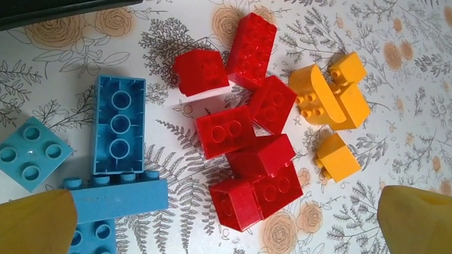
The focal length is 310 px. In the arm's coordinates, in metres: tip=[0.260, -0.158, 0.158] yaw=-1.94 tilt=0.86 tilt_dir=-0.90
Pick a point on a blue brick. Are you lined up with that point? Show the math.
Blue brick: at (32, 152)
Where the gripper would land, going straight down: (133, 186)
Gap right in the image ≈ -0.057 m
Gap up in the image ≈ 0.021 m
Image right, in the arm's axes = (cos(yaw), sin(yaw)) = (cos(-1.94), sin(-1.94)) = (-0.361, -0.933)
Image up, in the arm's axes = (-sin(yaw), cos(yaw)) = (0.933, -0.361)
Move = gap right × image right + gap up × image up = -0.057 × (-0.361, -0.933) + 0.021 × (0.933, -0.361) = (0.040, 0.046) m
Target = tip + move = (0.260, -0.158) + (0.040, 0.046) = (0.300, -0.112) m
Distance to move = √(0.040² + 0.046²) = 0.061 m
Lined up (within 0.02 m)? 0.061 ≥ 0.02, so no
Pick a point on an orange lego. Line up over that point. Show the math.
Orange lego: at (336, 160)
Where the gripper would land, going straight down: (133, 186)
Gap right in the image ≈ 0.196 m
Gap up in the image ≈ 0.017 m
Image right, in the arm's axes = (cos(yaw), sin(yaw)) = (cos(-1.94), sin(-1.94)) = (-0.361, -0.933)
Image up, in the arm's axes = (-sin(yaw), cos(yaw)) = (0.933, -0.361)
Move = gap right × image right + gap up × image up = 0.196 × (-0.361, -0.933) + 0.017 × (0.933, -0.361) = (-0.055, -0.189) m
Target = tip + move = (0.260, -0.158) + (-0.055, -0.189) = (0.205, -0.347) m
Distance to move = √((-0.055)² + (-0.189)²) = 0.197 m
Lined up before moving (within 0.02 m)? 0.197 ≥ 0.02, so no
